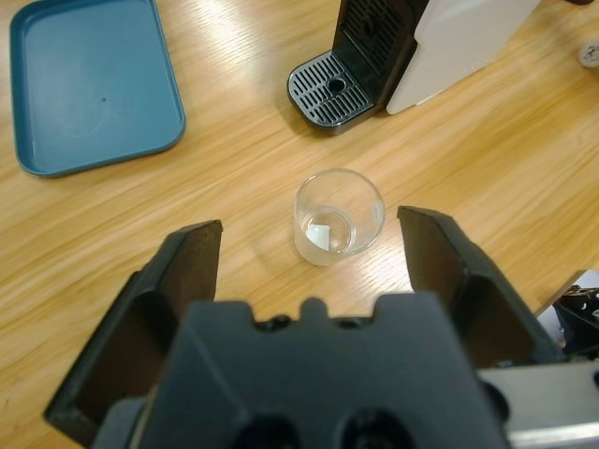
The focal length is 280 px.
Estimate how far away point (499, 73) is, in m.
0.36
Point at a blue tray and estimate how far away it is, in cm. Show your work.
Location: (96, 100)
Opposite edges: (13, 97), (169, 60)
Span in pixels = sqrt((169 - 13)**2 + (97 - 60)**2) = 160 px
Real span ~ 17.1 cm
Distance from the camera = focal length * real span / span in pixels = 280 * 17.1 / 160 = 29.9 cm
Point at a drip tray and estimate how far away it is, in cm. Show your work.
Location: (325, 93)
Opposite edges: (303, 64), (348, 122)
Span in pixels = sqrt((348 - 303)**2 + (122 - 64)**2) = 73 px
Real span ~ 8.3 cm
Distance from the camera = focal length * real span / span in pixels = 280 * 8.3 / 73 = 31.8 cm
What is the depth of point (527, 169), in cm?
33.2
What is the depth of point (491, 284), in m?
0.07
